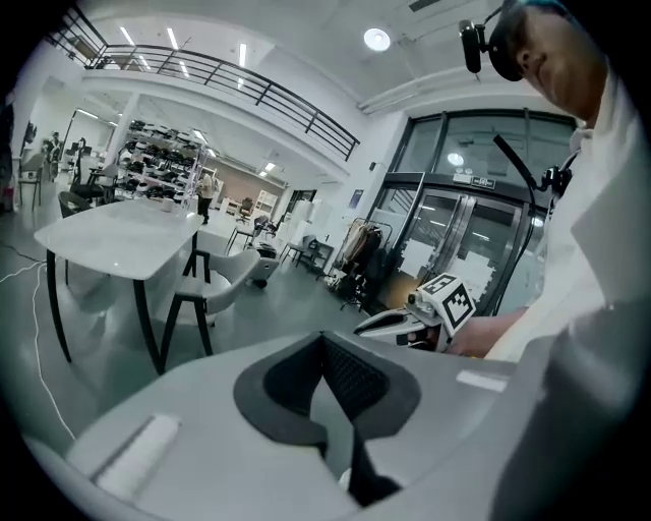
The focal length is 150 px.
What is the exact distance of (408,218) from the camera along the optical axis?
2.350 metres

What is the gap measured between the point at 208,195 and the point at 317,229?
3141mm

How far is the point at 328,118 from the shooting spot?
9.414ft

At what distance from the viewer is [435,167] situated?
2.171 meters

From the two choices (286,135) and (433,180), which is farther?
(286,135)

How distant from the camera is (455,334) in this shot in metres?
0.179

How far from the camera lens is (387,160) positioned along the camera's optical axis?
2812 mm

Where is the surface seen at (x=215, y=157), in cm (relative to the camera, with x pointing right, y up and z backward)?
(-389.9, 375.9, -443.8)

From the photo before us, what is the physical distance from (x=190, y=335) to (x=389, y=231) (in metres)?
2.902

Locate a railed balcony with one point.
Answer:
(234, 76)

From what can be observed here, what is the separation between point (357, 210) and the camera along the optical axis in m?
3.099

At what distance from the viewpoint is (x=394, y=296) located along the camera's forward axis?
2.338 meters

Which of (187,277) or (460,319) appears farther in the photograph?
(187,277)

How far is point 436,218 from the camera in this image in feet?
6.564

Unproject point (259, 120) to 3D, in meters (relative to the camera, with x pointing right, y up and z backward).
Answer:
(-1.196, 2.727, -2.318)

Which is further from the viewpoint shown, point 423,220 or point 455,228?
point 423,220

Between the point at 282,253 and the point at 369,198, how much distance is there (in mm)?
2319

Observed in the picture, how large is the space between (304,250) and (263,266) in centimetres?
166.9
